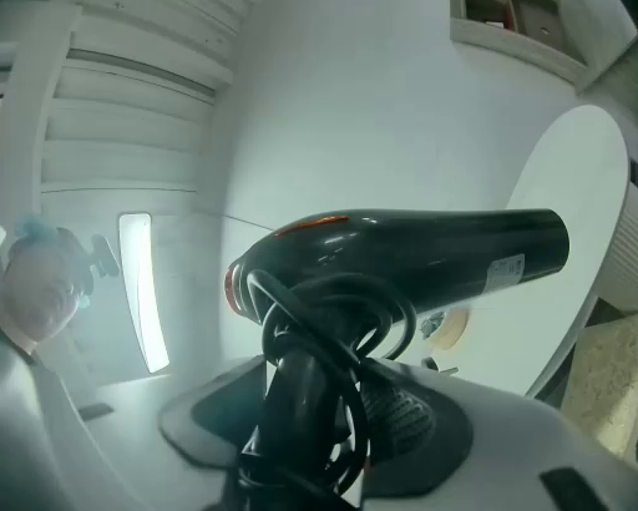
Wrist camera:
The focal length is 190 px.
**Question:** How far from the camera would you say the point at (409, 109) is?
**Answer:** Close to 0.644 metres.

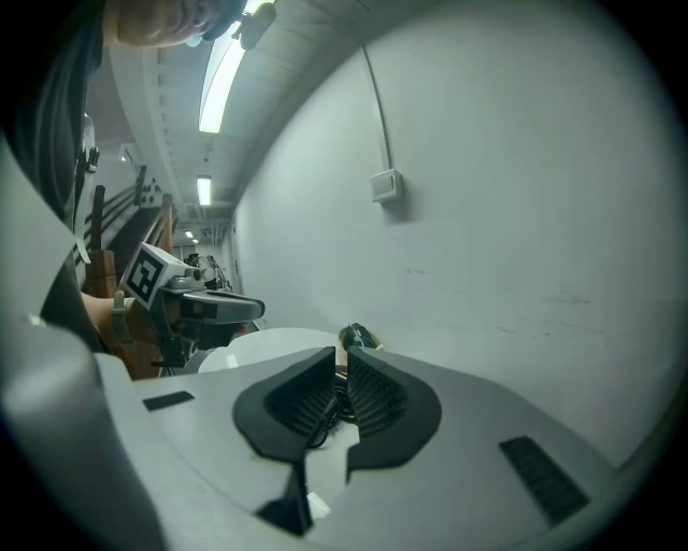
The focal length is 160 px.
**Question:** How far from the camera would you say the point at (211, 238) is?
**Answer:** Close to 4.053 metres.

